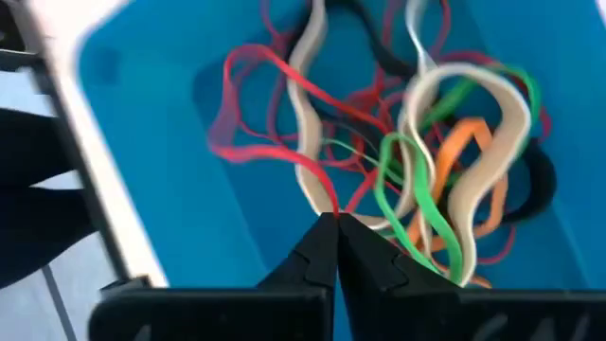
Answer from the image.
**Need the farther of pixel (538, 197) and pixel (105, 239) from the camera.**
pixel (105, 239)

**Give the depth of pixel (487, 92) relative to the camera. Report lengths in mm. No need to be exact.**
143 mm

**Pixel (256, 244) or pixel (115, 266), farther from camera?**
pixel (115, 266)

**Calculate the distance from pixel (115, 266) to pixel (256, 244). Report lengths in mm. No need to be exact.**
138 mm

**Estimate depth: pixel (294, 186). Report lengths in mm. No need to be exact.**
188 mm

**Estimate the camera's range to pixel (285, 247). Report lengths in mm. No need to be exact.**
198 mm

